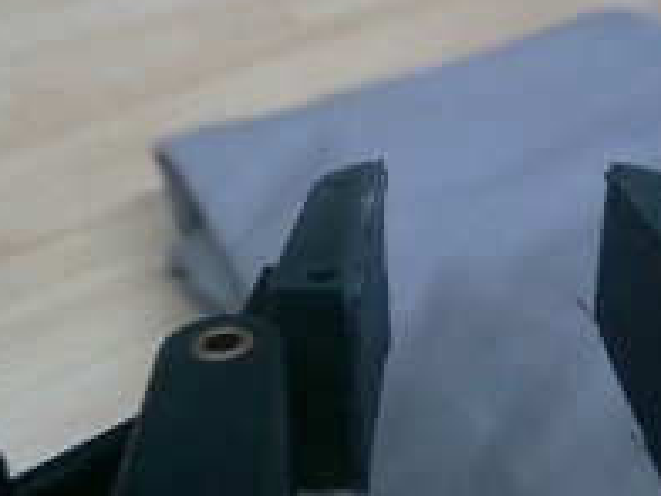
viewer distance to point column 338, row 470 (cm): 8.2
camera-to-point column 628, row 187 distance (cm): 9.3
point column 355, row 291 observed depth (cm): 7.9
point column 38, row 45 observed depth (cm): 28.0
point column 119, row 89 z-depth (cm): 26.7
